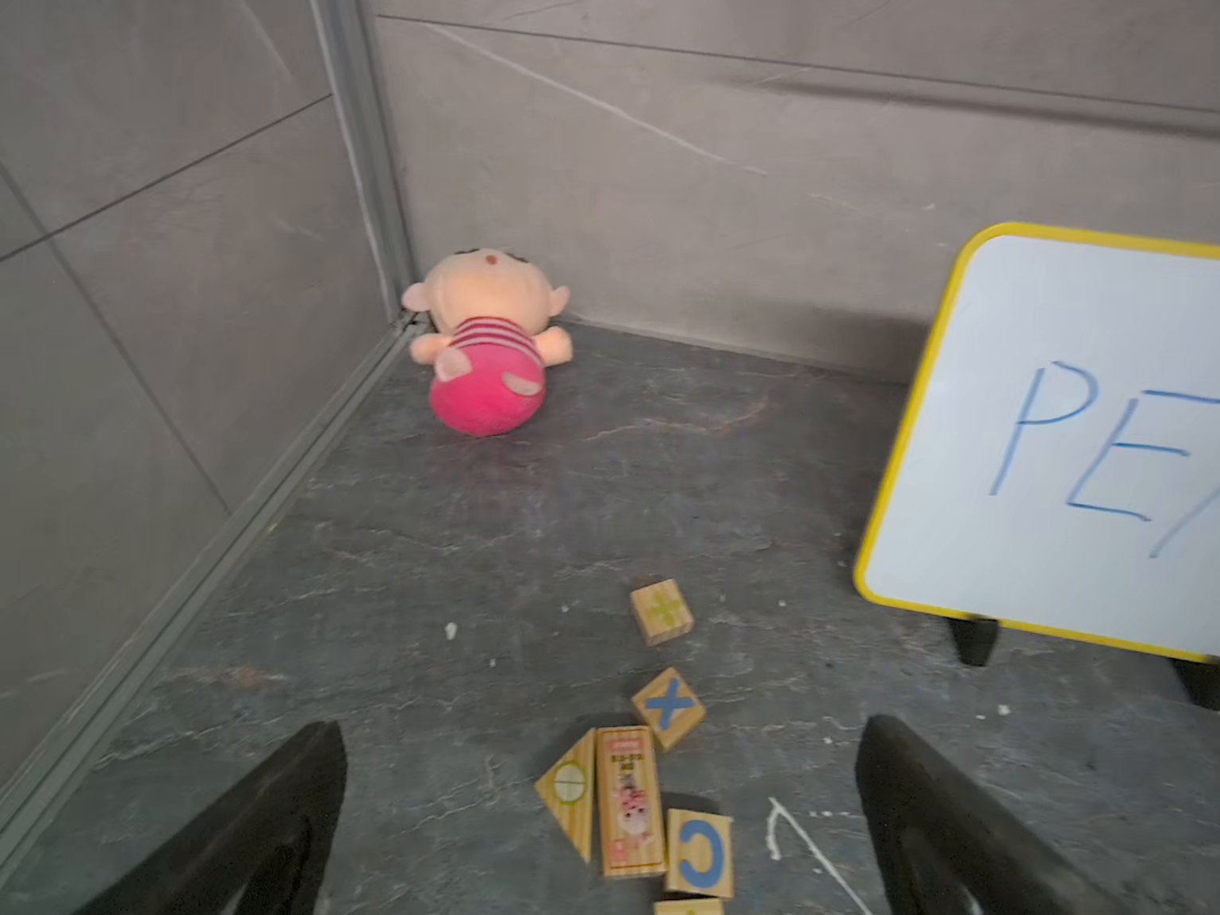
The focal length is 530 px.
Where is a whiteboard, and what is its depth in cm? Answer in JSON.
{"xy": [1124, 478], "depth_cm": 29.1}
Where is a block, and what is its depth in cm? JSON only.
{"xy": [632, 841], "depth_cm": 25.0}
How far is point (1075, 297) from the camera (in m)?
0.264
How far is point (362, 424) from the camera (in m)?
0.449
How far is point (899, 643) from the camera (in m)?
0.336
